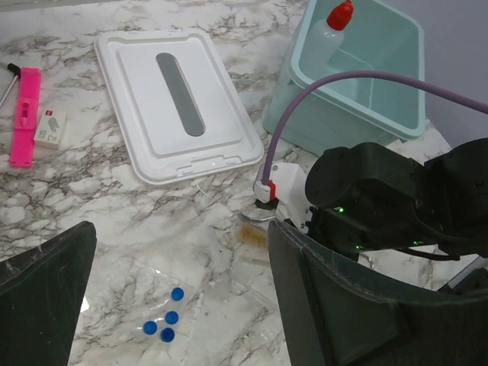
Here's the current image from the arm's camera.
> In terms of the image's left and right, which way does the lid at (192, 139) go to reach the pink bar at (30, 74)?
Left
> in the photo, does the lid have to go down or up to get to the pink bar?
Up
